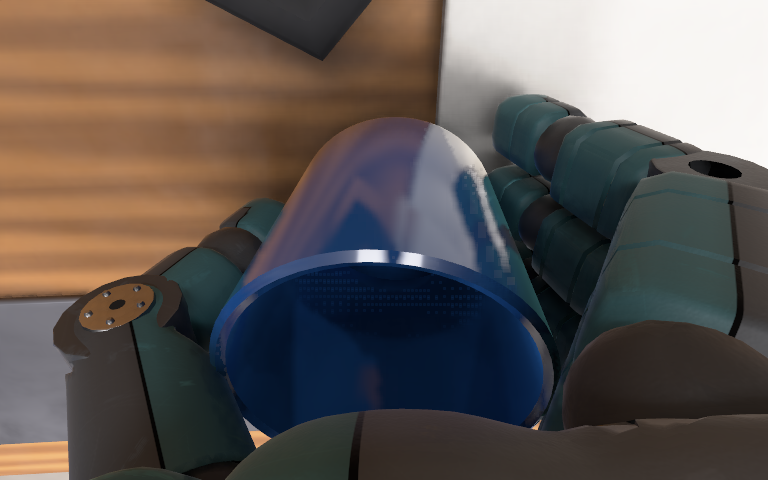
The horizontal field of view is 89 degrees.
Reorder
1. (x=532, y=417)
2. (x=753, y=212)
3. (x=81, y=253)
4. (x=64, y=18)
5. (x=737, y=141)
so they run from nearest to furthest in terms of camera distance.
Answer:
1. (x=753, y=212)
2. (x=532, y=417)
3. (x=64, y=18)
4. (x=737, y=141)
5. (x=81, y=253)

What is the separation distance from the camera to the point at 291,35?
0.119m

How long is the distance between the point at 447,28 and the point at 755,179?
103 millimetres

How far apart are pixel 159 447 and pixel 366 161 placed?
0.278ft

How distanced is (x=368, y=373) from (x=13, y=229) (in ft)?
0.609

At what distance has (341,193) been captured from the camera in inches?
3.99

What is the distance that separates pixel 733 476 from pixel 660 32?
167 millimetres

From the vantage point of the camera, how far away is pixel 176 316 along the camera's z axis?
0.108 m

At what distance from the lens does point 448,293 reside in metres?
0.177

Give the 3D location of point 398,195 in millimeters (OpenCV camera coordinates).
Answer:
(4, -11, 97)

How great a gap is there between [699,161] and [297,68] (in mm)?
135

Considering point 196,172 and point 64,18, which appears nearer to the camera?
point 64,18

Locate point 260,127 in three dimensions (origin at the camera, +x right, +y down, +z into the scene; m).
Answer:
(-0.053, -0.048, 0.167)

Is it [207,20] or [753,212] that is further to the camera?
[207,20]

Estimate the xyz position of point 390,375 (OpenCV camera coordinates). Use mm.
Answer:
(3, 53, 153)

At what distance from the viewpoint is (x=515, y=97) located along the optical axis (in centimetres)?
14.1

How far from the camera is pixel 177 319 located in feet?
0.355

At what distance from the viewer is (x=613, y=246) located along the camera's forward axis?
0.073 metres

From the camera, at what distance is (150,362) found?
0.301 ft

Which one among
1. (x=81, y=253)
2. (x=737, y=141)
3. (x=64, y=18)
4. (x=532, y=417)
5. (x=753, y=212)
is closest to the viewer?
(x=753, y=212)

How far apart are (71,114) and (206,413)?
146 millimetres

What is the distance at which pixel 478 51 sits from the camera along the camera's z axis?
0.481ft

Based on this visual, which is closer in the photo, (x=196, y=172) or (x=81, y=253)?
(x=196, y=172)
